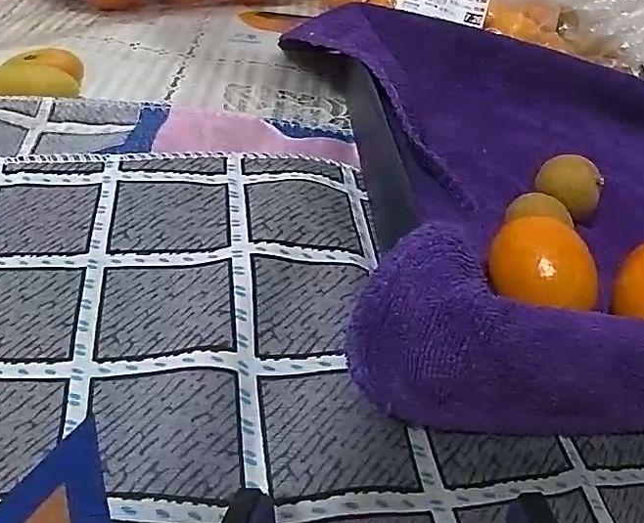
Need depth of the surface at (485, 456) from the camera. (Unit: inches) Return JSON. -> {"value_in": 5.5}
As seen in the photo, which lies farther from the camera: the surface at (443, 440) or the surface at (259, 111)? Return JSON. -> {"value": "surface at (259, 111)"}
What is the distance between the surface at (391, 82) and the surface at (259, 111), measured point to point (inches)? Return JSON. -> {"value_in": 2.4}
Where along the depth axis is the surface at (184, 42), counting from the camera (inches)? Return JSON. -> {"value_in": 11.3}
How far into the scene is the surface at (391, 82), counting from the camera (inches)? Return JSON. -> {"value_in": 8.4}
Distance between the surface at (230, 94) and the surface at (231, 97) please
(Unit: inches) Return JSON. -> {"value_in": 0.1}
